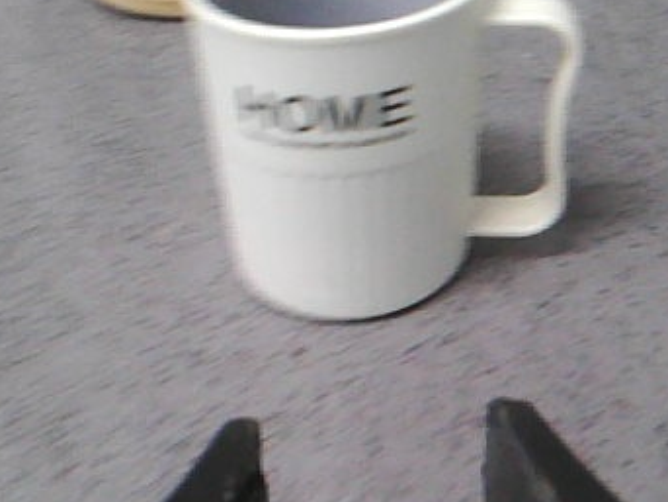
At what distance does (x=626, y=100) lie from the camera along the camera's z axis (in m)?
0.385

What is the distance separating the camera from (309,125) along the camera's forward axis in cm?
24.8

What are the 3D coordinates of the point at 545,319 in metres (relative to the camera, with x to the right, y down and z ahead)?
(0.064, 0.021, 0.291)

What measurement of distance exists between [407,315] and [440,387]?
0.106ft

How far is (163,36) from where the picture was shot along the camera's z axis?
45.7 centimetres

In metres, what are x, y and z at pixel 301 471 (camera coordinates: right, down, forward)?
(-0.008, 0.057, 0.252)

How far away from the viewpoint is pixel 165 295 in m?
0.310

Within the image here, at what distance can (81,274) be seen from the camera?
0.321 meters

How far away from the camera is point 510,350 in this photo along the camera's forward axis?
0.923 feet

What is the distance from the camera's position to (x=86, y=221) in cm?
34.4

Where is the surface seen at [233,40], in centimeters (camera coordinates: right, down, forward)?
(-2.5, -5.3, 24.1)

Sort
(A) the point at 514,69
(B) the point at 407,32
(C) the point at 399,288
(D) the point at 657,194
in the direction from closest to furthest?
(B) the point at 407,32 → (C) the point at 399,288 → (D) the point at 657,194 → (A) the point at 514,69

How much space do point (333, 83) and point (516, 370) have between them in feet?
0.325

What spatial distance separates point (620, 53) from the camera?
41.6 centimetres

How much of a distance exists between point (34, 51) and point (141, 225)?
157mm

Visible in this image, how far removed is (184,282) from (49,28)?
214 mm

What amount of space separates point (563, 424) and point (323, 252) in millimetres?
81

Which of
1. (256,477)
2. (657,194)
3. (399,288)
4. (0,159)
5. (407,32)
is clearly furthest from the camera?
(0,159)

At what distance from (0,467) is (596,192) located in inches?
8.35

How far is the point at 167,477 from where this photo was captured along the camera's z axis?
0.253m

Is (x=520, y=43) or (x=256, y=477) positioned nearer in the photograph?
(x=256, y=477)

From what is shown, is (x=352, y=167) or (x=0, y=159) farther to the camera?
(x=0, y=159)

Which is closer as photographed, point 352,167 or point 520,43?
point 352,167
